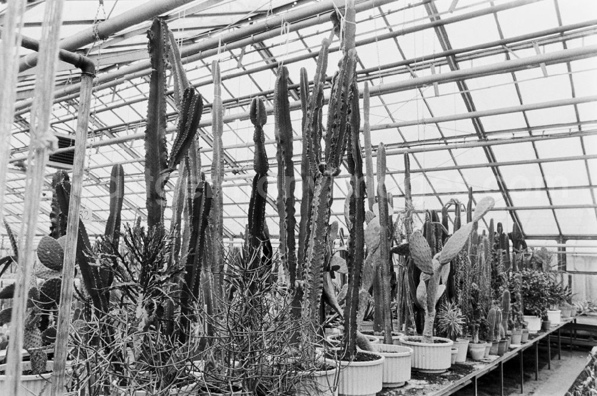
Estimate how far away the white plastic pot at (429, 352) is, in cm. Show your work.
Edges: (399, 342), (453, 342)
True size ≈ 35.1 cm
Size in the image = 453 - 399 = 54 px
Focal length ≈ 450 px
Distance from the camera = focal length × true size / size in the image = 450 × 35.1 / 54 = 292.5 cm
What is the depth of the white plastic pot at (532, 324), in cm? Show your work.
Edges: (523, 320), (541, 320)
True size ≈ 22.2 cm
Size in the image = 541 - 523 = 18 px
Distance from the camera = focal length × true size / size in the image = 450 × 22.2 / 18 = 555.0 cm
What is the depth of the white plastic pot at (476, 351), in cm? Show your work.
Edges: (477, 342), (477, 361)
True size ≈ 14.7 cm
Size in the image = 361 - 342 = 19 px
Distance from the camera = focal length × true size / size in the image = 450 × 14.7 / 19 = 348.2 cm
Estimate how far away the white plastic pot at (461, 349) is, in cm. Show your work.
Edges: (462, 338), (457, 363)
True size ≈ 19.2 cm
Size in the image = √((462 - 457)² + (363 - 338)²) = 25 px
Distance from the camera = focal length × true size / size in the image = 450 × 19.2 / 25 = 345.6 cm
